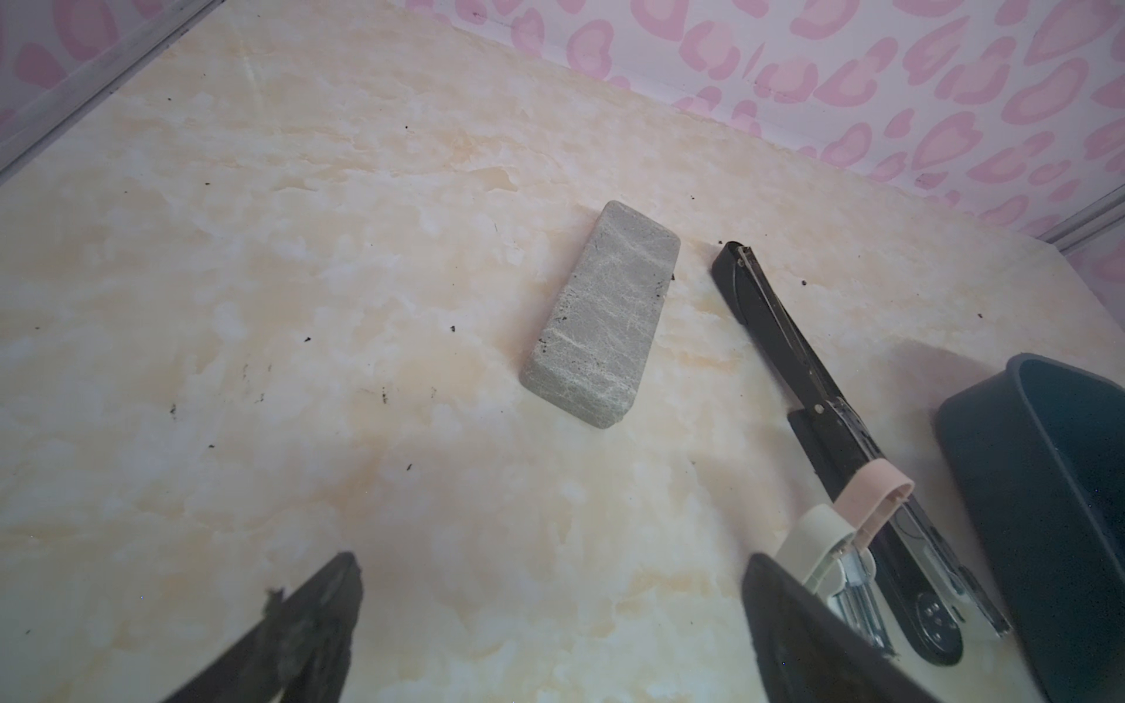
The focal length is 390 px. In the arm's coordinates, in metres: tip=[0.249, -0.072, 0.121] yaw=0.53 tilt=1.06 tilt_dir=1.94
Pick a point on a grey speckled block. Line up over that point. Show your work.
Grey speckled block: at (583, 369)
Where the gripper would land: (477, 600)
Offset right in the picture: about 0.045 m
Offset up in the picture: about 0.104 m
Picture right, in the arm's axes = (cos(yaw), sin(yaw)) = (cos(0.53), sin(0.53)) = (0.863, 0.506)
Picture up, in the arm's axes = (-sin(yaw), cos(yaw)) = (-0.506, 0.863)
Move = offset right * picture right + offset up * picture up = 0.045 * (0.863, 0.506) + 0.104 * (-0.506, 0.863) = (-0.014, 0.113) m
Target = tip + move = (0.249, -0.072) + (-0.014, 0.113) = (0.235, 0.041) m
Length of the move = sqrt((-0.014)^2 + 0.113^2) = 0.114 m
Lined up to begin with (within 0.02 m)? 0.114 >= 0.02, so no
